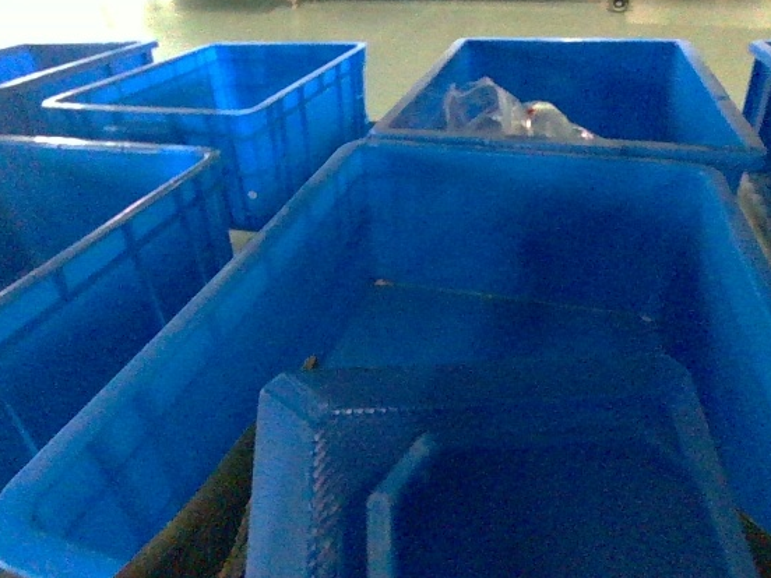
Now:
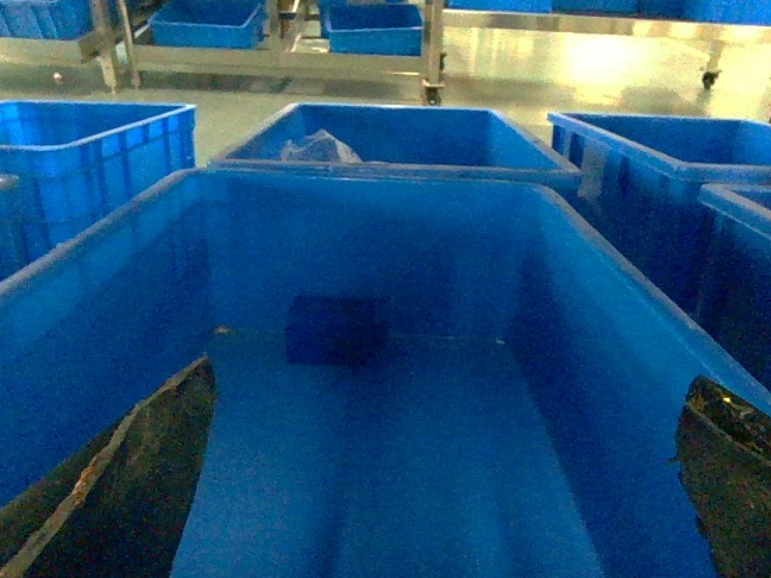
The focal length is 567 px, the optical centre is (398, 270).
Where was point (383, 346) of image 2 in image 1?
[526, 315]
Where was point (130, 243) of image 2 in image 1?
[305, 227]
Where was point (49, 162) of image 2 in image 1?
[242, 125]
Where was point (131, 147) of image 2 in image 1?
[309, 97]
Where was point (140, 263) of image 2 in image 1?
[312, 242]
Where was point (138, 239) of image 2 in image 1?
[311, 222]
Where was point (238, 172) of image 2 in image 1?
[398, 145]
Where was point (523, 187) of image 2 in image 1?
[688, 169]
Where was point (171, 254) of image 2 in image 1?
[338, 227]
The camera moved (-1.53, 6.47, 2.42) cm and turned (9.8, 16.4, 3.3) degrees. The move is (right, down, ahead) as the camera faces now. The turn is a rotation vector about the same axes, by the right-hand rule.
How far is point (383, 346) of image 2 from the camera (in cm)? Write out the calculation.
Same point in image 1: (526, 315)
Lens distortion: small
Corrected for the turn = (526, 315) rotated by (-9.8, -16.4, -3.3) degrees = (368, 410)
Shift in y = 410 - 346 = 64 px
Pixels from centre = 410 - 270 = 140 px
Depth = (focal length * move down - pixels from centre * move ahead) / shift = (567 * 6.47 - 140 * 2.42) / 64 = (3668.49 - 338.8) / 64 = 3329.69 / 64 = 52.0 cm
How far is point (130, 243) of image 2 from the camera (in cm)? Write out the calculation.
Same point in image 1: (305, 227)
Lens distortion: small
Corrected for the turn = (305, 227) rotated by (-9.8, -16.4, -3.3) degrees = (124, 336)
Shift in y = 336 - 243 = 93 px
Pixels from centre = 336 - 270 = 66 px
Depth = (focal length * move down - pixels from centre * move ahead) / shift = (567 * 6.47 - 66 * 2.42) / 93 = (3668.49 - 159.72) / 93 = 3508.77 / 93 = 37.7 cm
